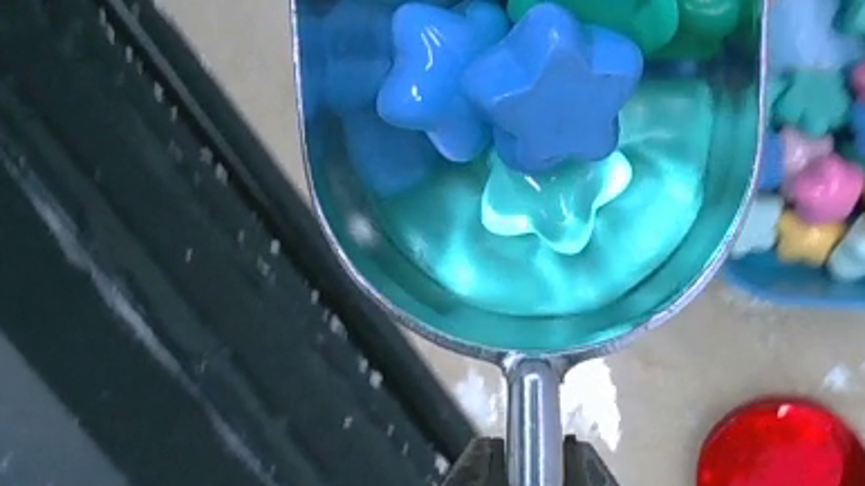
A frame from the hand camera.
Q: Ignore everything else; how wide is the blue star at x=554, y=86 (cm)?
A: About 1.9 cm
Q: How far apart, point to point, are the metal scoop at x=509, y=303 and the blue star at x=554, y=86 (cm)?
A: About 2.8 cm
